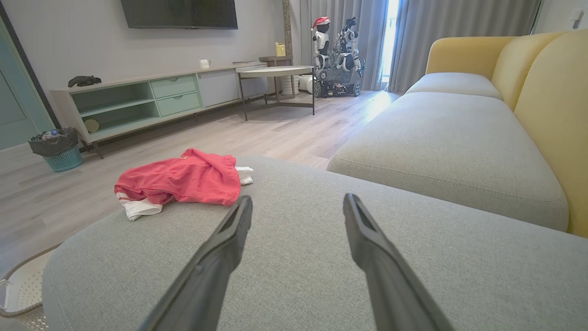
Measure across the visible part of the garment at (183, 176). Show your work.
Actual span ~ 22.4 cm
Endpoints: (121, 176), (239, 177)
Apparent span = sqrt((239 - 121)**2 + (177 - 176)**2) = 118 px
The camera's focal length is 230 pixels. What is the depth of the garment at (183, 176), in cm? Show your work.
Depth = focal length * actual span / apparent span = 230 * 22.4 / 118 = 43.7 cm
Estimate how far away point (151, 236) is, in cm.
35.7
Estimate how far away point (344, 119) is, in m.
2.229
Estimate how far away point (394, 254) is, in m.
0.073
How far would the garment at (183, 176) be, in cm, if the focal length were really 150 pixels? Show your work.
Depth = focal length * actual span / apparent span = 150 * 22.4 / 118 = 28.5 cm
